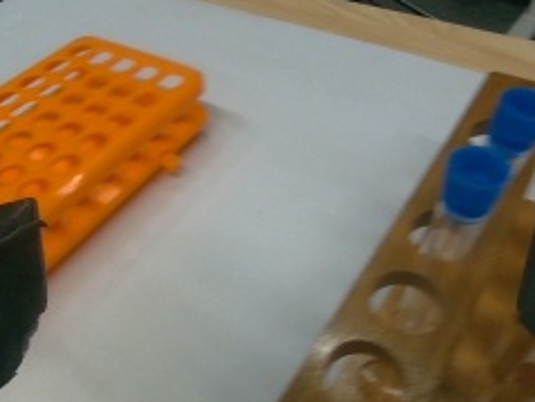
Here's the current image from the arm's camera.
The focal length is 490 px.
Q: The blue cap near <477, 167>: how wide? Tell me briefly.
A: The span of the blue cap near <477, 167> from edge to edge is 1.5cm.
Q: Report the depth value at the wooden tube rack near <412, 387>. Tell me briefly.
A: The wooden tube rack near <412, 387> sits 13.4cm from the camera.
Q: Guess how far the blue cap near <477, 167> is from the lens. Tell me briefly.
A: Looking through the camera, the blue cap near <477, 167> is about 13.5cm away.
